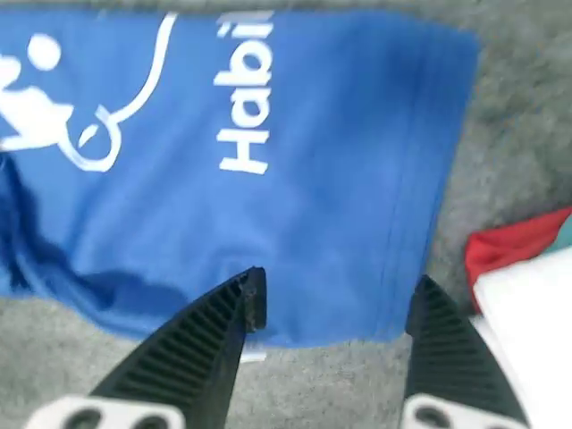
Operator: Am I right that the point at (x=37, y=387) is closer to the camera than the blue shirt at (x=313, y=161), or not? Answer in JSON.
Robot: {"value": false}
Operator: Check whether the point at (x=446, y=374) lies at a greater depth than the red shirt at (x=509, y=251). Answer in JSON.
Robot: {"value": false}
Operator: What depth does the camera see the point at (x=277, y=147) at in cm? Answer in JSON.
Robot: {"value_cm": 17.5}
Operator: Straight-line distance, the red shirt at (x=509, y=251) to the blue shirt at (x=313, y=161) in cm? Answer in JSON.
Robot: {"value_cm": 9.8}
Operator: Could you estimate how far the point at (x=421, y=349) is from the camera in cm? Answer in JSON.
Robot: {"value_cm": 9.3}
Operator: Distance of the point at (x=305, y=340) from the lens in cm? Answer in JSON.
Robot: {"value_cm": 22.3}
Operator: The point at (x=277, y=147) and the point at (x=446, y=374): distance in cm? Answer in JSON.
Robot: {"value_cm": 11.7}
